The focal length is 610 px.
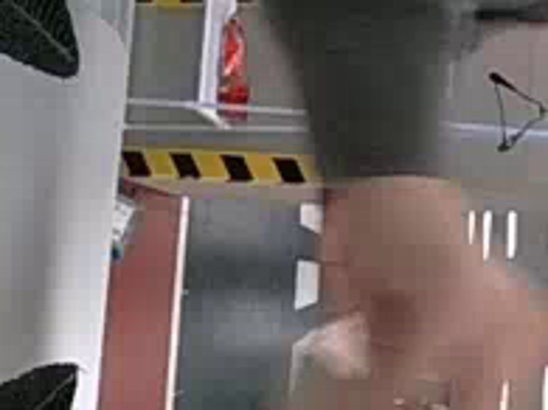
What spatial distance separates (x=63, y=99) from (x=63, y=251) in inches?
4.92

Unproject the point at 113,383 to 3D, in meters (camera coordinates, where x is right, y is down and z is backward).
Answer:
(-0.629, 0.708, -2.435)

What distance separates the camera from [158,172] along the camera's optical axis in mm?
2254

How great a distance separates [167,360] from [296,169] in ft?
4.524

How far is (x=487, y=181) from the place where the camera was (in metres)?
1.980

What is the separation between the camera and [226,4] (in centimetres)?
199.7

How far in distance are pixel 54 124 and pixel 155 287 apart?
2.394 meters

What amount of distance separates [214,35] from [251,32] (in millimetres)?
313

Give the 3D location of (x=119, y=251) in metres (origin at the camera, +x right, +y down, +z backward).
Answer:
(-0.534, 0.163, -2.158)

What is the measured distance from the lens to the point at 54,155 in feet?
1.649

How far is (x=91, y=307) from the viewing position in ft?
1.843

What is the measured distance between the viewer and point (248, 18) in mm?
2219

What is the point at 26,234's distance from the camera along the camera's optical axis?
469mm

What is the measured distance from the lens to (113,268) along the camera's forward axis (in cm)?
241.5

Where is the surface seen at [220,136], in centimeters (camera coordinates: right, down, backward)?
(-18.2, -24.0, -215.6)

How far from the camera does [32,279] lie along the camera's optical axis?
47.8 cm

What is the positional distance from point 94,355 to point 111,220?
0.125 meters
